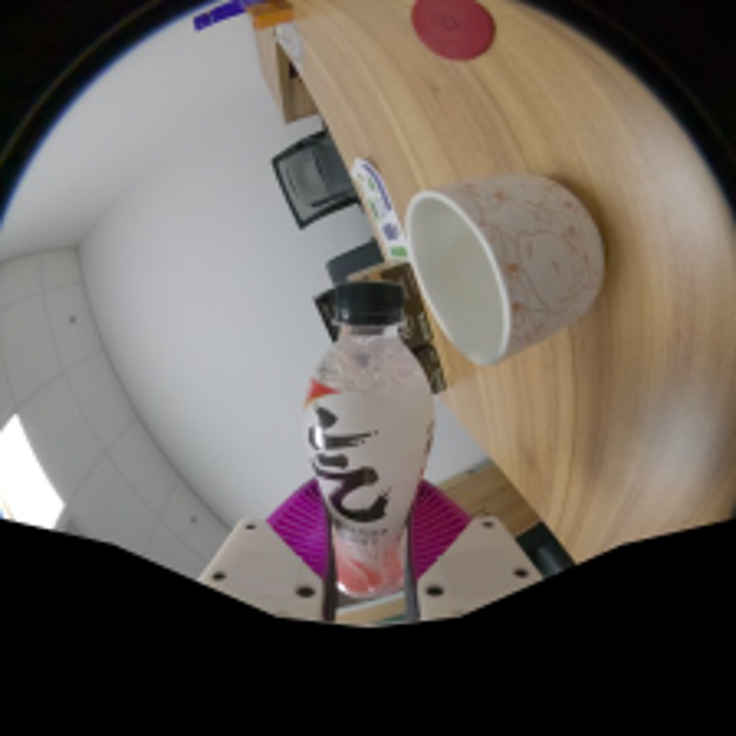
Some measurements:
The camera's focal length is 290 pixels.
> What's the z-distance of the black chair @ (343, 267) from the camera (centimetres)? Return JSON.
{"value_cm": 135.7}
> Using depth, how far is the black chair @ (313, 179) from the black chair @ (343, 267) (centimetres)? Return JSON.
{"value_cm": 47.6}
